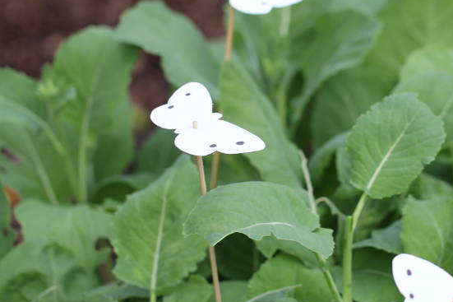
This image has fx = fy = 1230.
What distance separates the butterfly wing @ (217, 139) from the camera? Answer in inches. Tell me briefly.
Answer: 20.2 inches or so.
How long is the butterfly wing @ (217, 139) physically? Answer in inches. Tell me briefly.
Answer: About 1.5 inches, I think.
